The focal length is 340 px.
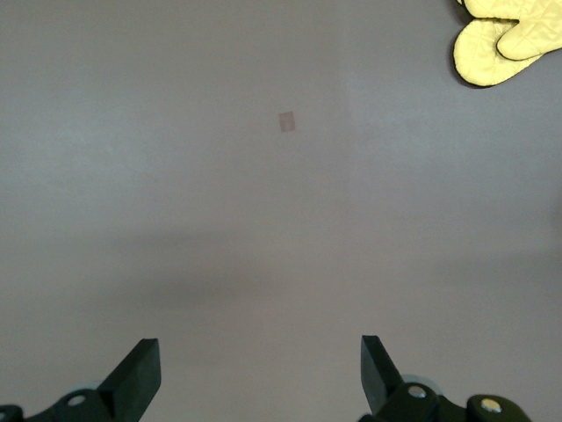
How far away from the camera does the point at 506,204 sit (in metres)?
0.537

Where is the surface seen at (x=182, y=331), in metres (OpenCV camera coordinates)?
(-0.176, 0.203, 0.589)

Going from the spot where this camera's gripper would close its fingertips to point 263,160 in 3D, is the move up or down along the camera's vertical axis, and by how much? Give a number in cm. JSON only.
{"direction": "up", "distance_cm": 14.9}

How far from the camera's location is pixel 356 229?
552 millimetres

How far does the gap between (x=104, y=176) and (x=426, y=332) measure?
0.598m

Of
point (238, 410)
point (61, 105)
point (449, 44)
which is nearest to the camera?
point (449, 44)

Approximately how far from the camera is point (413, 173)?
53.8cm

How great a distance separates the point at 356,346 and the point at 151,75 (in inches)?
21.98

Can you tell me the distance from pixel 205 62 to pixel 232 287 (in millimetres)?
366

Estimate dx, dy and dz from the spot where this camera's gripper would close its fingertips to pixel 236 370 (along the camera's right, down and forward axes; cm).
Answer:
(-7.2, 21.0, 42.8)

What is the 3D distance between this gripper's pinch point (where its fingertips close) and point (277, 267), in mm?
402

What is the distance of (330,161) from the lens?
1.775 ft

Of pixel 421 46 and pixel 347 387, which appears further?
pixel 347 387

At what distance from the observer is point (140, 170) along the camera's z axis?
55.7 centimetres

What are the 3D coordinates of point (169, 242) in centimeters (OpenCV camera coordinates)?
(-19.1, 4.6, 57.0)

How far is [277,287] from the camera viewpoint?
1.869 ft

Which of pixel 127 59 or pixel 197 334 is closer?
pixel 127 59

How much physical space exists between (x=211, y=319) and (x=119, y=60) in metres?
0.449

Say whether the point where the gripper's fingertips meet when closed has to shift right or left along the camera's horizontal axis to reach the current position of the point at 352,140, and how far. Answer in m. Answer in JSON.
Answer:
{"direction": "right", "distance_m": 0.119}

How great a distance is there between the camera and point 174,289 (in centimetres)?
57.9

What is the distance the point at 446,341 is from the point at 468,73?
0.429m

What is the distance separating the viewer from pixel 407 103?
52.5cm

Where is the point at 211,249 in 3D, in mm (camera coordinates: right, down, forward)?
(-121, 57, 567)

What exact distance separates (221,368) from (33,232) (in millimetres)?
400

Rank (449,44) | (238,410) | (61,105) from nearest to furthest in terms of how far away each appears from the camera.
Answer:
1. (449,44)
2. (61,105)
3. (238,410)

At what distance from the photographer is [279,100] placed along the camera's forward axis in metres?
0.534
